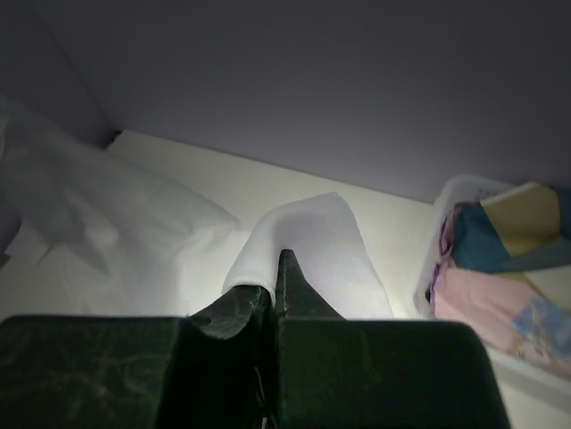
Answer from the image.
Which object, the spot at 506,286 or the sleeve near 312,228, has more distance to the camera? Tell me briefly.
The spot at 506,286 is farther.
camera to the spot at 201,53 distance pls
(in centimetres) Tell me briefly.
Somewhere near 59.0 centimeters.
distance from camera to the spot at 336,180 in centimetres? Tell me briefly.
Close to 71.5 centimeters.
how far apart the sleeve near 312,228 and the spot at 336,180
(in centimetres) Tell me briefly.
Just about 55.3 centimeters.
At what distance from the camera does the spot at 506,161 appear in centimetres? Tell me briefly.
Its depth is about 51.6 centimeters.
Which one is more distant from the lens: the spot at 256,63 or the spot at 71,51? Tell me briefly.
My answer is the spot at 71,51.
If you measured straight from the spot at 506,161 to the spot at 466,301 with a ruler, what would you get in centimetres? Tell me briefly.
The distance is about 21.5 centimeters.
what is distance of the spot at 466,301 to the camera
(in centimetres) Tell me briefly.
It's 49.6 centimeters away.
